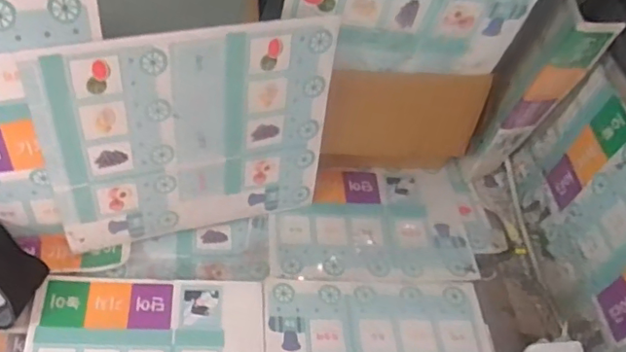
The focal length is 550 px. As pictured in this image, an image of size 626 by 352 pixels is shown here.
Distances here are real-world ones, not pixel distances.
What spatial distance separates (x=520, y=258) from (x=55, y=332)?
87.5cm

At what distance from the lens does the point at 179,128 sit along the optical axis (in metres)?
0.878

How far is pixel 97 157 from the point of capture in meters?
0.843

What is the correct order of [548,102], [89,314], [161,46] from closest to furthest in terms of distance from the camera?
[161,46] < [89,314] < [548,102]

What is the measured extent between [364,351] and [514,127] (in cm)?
51.4

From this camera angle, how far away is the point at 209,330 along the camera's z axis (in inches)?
35.52

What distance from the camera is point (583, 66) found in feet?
3.260

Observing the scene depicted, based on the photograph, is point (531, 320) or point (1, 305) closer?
point (1, 305)

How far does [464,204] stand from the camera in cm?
118.9

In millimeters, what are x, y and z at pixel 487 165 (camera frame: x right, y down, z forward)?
(367, -17, 1234)

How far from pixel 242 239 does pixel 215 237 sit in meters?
0.052

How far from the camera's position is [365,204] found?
1151 mm

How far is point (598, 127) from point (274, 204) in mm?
581

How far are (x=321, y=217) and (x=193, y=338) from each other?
0.360m

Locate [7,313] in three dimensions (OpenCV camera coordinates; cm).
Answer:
(-50.3, 22.5, 84.1)

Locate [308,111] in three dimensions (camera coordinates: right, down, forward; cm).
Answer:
(-1.1, -10.8, 96.7)

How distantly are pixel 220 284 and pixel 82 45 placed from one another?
1.512 feet

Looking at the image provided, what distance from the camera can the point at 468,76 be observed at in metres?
1.043

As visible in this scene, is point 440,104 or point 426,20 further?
point 440,104

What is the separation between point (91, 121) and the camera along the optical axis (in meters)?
0.802

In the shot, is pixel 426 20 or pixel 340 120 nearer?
pixel 426 20

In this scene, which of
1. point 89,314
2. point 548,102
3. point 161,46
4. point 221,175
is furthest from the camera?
point 548,102

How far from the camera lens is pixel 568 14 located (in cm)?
101.1
